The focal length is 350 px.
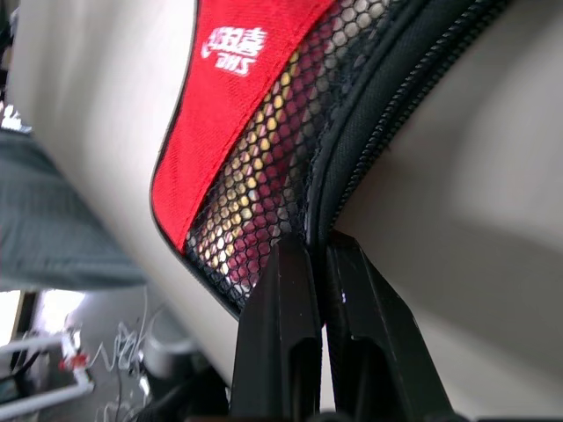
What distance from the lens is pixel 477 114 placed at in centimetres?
9.0

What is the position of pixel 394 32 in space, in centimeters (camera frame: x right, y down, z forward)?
(2.6, -3.9, 7.6)

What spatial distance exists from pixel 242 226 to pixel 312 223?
0.101 feet

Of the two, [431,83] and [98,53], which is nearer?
[431,83]

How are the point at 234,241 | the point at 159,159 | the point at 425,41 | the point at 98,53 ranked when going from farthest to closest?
the point at 98,53, the point at 159,159, the point at 234,241, the point at 425,41

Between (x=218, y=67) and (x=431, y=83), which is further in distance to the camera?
(x=218, y=67)

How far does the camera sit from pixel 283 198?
0.10 meters

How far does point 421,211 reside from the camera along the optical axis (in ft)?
0.33

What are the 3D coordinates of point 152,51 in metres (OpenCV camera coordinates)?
(-0.080, -0.102, 0.221)

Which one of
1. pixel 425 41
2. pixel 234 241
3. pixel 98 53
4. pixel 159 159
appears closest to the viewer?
pixel 425 41

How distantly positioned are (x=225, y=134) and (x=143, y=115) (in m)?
0.13

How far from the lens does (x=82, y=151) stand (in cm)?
30.9

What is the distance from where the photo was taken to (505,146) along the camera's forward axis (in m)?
0.09

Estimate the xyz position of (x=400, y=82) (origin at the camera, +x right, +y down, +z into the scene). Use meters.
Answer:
(0.028, -0.029, 0.079)

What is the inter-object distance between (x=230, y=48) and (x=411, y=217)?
0.296ft

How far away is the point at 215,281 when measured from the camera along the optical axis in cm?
12.2

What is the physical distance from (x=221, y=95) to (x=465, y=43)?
84 mm

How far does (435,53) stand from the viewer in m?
0.08

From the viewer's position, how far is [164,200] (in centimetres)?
15.4

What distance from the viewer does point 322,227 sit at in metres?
0.08

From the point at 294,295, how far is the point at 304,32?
0.07 m

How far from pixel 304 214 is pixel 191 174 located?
0.208 ft
